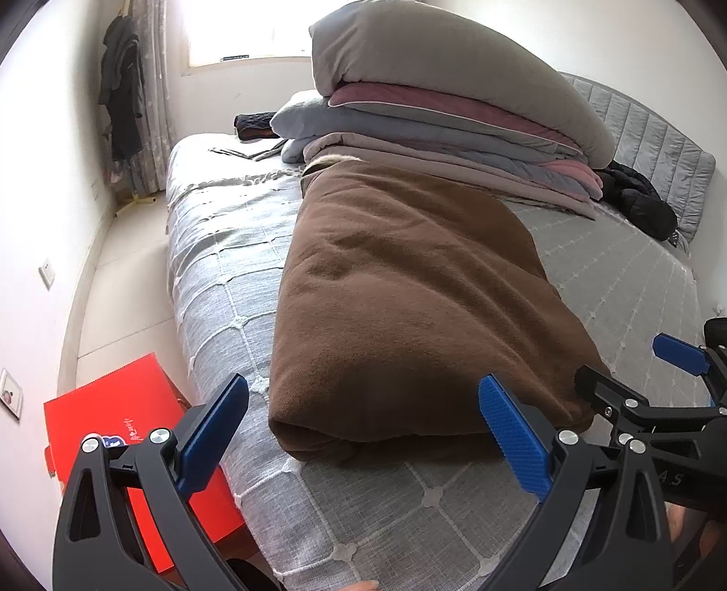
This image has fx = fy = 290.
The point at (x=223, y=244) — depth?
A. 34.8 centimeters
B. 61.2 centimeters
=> A.
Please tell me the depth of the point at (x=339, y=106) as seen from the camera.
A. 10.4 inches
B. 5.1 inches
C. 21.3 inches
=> C.
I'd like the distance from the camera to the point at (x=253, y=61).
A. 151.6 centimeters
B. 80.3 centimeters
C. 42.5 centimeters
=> A.
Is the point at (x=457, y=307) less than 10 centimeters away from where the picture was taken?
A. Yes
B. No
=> B.
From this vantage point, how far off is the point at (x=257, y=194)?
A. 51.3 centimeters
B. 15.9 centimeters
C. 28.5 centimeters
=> A.
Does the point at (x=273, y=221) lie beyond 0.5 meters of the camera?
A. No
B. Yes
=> A.
